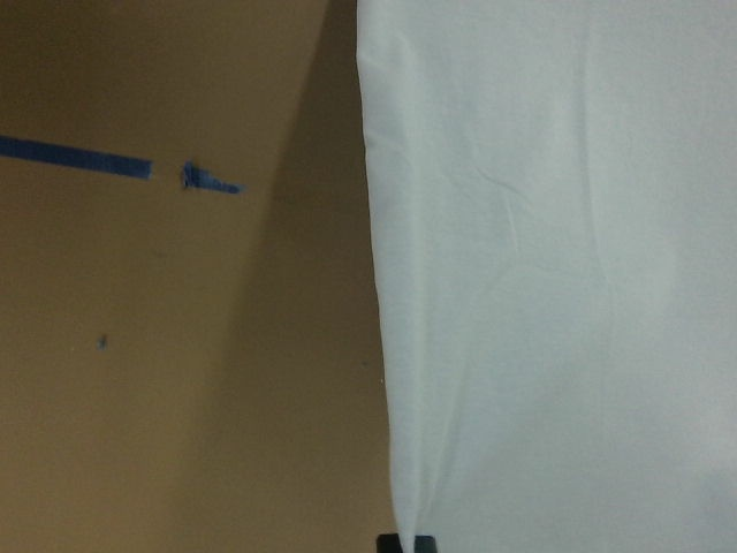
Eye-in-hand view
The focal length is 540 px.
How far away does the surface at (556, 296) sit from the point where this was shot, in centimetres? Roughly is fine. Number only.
31

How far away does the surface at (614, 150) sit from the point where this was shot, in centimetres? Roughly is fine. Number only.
31

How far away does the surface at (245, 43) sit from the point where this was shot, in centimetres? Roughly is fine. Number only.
27

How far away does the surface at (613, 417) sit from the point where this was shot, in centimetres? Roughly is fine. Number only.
33

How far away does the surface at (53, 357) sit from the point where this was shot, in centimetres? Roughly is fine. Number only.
29

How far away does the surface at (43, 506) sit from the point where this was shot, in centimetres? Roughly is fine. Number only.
30

